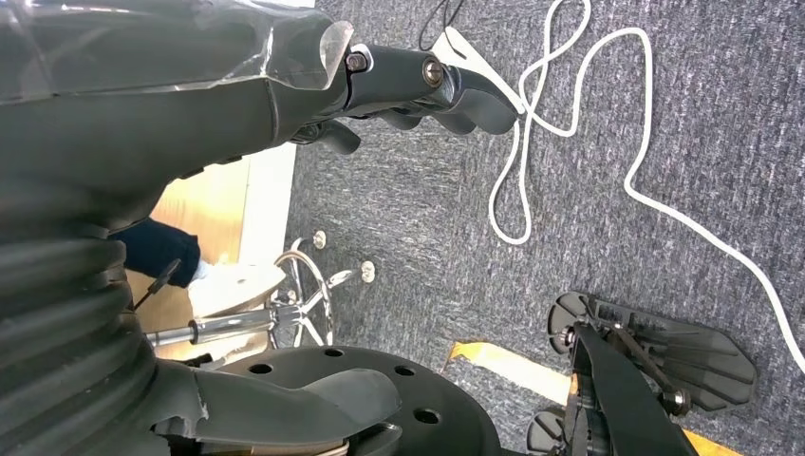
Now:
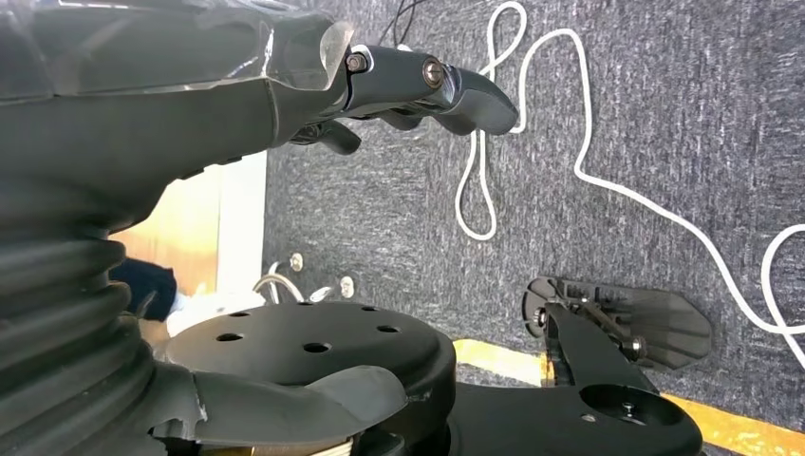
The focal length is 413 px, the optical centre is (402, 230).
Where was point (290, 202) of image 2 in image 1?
[318, 178]
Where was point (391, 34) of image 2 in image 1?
[440, 13]
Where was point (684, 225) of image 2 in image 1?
[741, 260]
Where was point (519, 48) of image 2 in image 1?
[578, 43]
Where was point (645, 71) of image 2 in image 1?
[721, 84]
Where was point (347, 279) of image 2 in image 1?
[369, 264]
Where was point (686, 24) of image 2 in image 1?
[779, 34]
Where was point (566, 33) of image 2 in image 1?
[634, 32]
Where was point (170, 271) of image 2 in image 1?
[195, 238]
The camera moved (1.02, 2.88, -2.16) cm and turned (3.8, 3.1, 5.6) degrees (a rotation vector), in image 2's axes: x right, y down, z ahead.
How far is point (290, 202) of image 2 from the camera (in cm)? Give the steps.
In image 1: (318, 178)
Lens distortion: small
With the camera's turn undone = (318, 178) rotated by (-3.8, -3.1, -5.6) degrees = (292, 215)
Shift in y = 215 − 202 = 13 px
Pixels from centre = 215 − 230 = -15 px
Depth = (focal length × move down − pixels from centre × move ahead) / shift = (413 × 2.88 − (-15) × (-2.16)) / 13 = (1189.44 − 32.4) / 13 = 1157.04 / 13 = 89.0 cm
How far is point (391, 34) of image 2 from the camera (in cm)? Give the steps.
In image 1: (440, 13)
Lens distortion: small
With the camera's turn undone = (440, 13) rotated by (-3.8, -3.1, -5.6) degrees = (397, 46)
Shift in y = 46 − 34 = 12 px
Pixels from centre = 46 − 230 = -184 px
Depth = (focal length × move down − pixels from centre × move ahead) / shift = (413 × 2.88 − (-184) × (-2.16)) / 12 = (1189.44 − 397.44) / 12 = 792 / 12 = 66.0 cm
